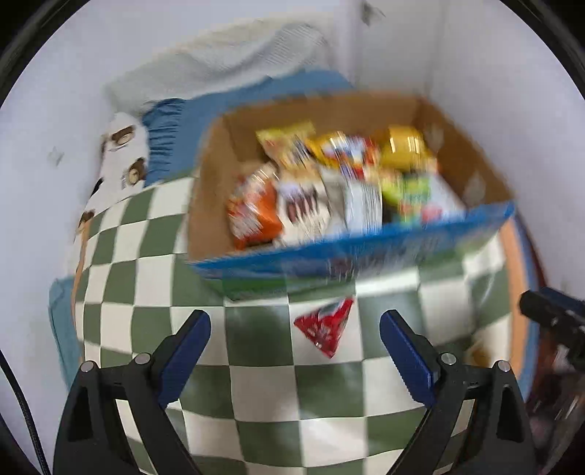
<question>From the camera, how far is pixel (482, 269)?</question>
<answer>217 millimetres</answer>
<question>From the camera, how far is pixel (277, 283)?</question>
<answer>213 millimetres</answer>
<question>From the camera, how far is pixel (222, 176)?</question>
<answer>269 millimetres</answer>
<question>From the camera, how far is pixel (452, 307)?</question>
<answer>212 millimetres</answer>
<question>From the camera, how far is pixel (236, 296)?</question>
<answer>235 millimetres</answer>
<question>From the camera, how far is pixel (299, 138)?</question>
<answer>304 millimetres</answer>
